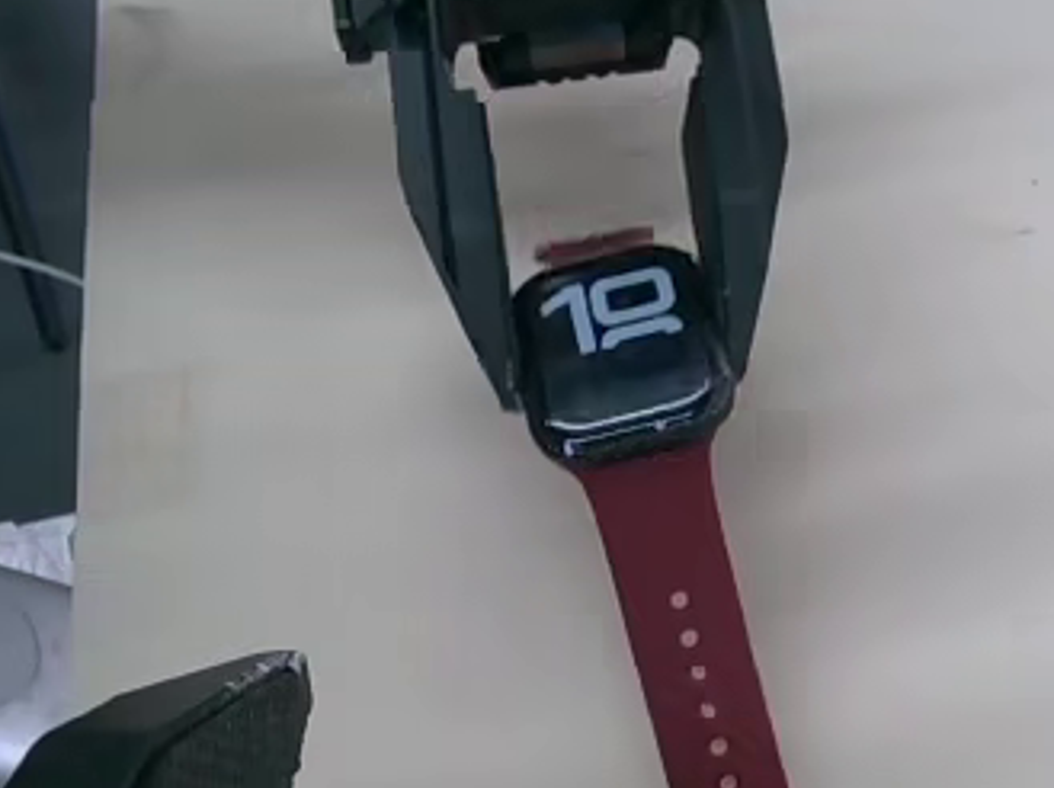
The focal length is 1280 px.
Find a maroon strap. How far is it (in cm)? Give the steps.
Pixel: (655, 501)
Edge pixels: (664, 761), (773, 734)
Span in the image = √((773 - 664)² + (761 - 734)²) = 112 px
Physical span ≈ 1.8 cm
Distance from the camera = focal length · physical span / span in the image = 1280 · 1.8 / 112 = 20.6 cm
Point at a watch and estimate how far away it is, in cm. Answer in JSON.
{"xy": [626, 385], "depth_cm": 19.8}
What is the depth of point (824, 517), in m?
0.258
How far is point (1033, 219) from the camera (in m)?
0.302
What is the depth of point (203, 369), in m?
0.297
